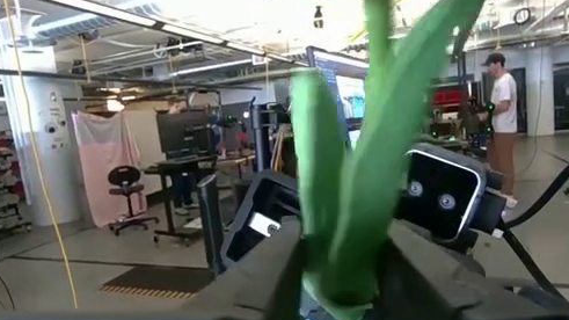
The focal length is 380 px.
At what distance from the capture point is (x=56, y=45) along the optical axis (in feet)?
18.282

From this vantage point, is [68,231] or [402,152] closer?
[402,152]

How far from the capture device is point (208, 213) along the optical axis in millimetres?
2626

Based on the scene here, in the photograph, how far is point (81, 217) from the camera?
18.832ft

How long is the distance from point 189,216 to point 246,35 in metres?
2.610

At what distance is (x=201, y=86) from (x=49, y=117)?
2230 millimetres

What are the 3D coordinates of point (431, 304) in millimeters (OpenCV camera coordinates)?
(26, 26, 64)

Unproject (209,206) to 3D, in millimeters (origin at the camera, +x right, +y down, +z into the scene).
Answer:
(-520, 328, 2632)

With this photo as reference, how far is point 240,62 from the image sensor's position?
5.448 m

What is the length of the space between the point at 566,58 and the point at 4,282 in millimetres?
7234

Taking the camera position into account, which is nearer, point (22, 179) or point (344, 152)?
point (344, 152)

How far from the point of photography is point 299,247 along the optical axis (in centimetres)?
8.9

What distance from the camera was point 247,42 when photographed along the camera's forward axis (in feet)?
16.778

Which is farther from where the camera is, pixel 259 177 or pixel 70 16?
pixel 70 16

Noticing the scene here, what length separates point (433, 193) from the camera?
20.0 cm

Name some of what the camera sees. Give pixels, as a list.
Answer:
- yellow flower (364,130)

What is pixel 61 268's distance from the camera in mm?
4038

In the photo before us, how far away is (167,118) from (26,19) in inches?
89.64
